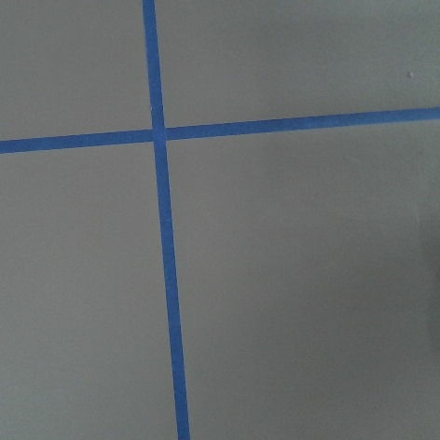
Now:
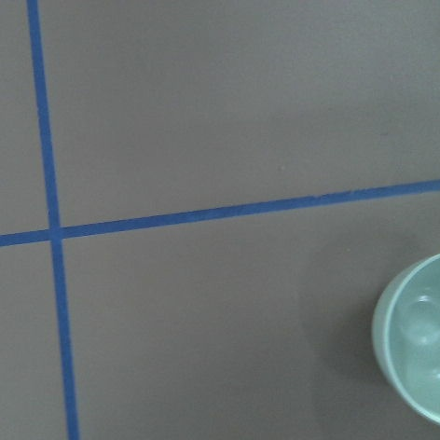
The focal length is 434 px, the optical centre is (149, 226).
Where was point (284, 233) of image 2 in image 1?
[408, 147]
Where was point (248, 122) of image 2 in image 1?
[378, 18]
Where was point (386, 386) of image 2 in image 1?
out of view
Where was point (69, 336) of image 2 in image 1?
[168, 248]
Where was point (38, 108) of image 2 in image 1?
out of view
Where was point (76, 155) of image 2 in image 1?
[183, 47]
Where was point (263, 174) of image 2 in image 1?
[390, 80]
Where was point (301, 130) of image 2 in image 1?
[436, 32]
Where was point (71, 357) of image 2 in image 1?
[169, 270]
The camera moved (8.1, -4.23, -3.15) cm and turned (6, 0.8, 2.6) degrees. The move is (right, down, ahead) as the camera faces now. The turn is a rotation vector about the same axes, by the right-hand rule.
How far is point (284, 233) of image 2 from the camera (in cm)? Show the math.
In image 1: (408, 147)
Lens distortion: small
With the camera's turn undone = (408, 147) rotated by (-6, -0.8, -2.6) degrees = (393, 182)
Parallax in x = 393 - 284 = 109 px
Pixels from centre = 393 - 149 = 244 px
Depth = (focal length * move right - pixels from centre * move ahead) / parallax = (434 * 8.1 - 244 * (-3.15)) / 109 = (3515.4 - (-768.6)) / 109 = 4284 / 109 = 39.3 cm
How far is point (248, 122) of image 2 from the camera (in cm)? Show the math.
In image 1: (378, 18)
Lens distortion: small
With the camera's turn undone = (378, 18) rotated by (-6, -0.8, -2.6) degrees = (352, 63)
Parallax in x = 352 - 248 = 104 px
Pixels from centre = 352 - 149 = 203 px
Depth = (focal length * move right - pixels from centre * move ahead) / parallax = (434 * 8.1 - 203 * (-3.15)) / 104 = (3515.4 - (-639.45)) / 104 = 4154.85 / 104 = 40.0 cm
